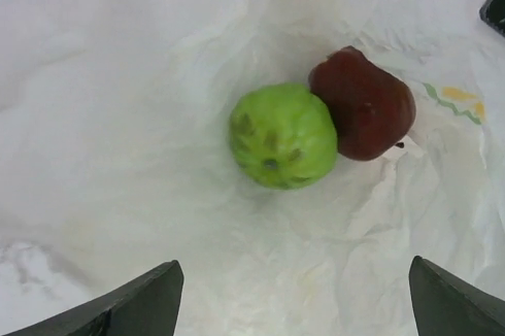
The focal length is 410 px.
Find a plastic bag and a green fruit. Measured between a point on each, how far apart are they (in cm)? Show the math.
Plastic bag: pixel (99, 97), depth ~ 25.2 cm
Green fruit: pixel (284, 143), depth ~ 26.1 cm
Gap in the image plane ~ 12.0 cm
Depth gap = 26.1 - 25.2 = 0.9 cm
Distance = sqrt(gap in the image plane**2 + depth gap**2) = sqrt(12.0**2 + 0.9**2) = 12.0 cm
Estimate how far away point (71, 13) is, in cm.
24.3
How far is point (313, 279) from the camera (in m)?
0.346
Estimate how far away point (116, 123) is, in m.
0.258
